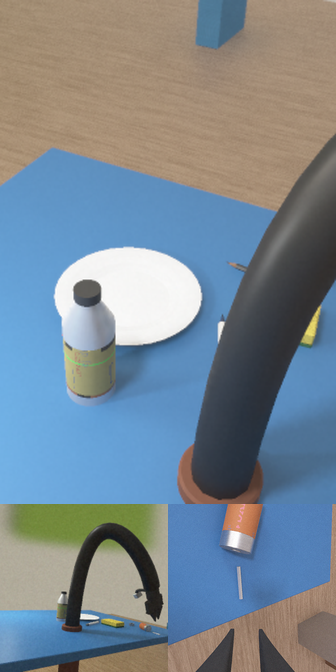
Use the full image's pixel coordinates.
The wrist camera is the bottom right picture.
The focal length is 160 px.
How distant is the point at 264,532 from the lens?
19.8cm

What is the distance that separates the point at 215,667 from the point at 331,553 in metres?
1.71

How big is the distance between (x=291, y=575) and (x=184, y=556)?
0.15m

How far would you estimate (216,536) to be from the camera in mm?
166

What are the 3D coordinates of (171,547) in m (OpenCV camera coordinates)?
(-0.072, -0.037, 0.146)

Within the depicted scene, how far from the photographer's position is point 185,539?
0.496 ft

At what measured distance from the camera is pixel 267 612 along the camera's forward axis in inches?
49.99

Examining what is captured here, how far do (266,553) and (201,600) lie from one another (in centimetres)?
9.7

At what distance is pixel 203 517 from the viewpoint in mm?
156

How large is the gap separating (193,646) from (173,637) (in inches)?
36.38

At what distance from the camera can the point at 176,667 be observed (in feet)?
3.13

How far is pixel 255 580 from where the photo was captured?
0.20 metres

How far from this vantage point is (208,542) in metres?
0.16

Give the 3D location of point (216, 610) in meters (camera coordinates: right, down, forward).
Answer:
(-0.040, 0.025, 0.183)

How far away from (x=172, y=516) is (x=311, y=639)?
146.7 centimetres

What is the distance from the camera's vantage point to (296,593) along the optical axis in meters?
0.25

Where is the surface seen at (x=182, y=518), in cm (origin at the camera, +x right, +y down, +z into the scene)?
(-6.3, -6.3, 14.6)

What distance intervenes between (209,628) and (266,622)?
3.718 ft
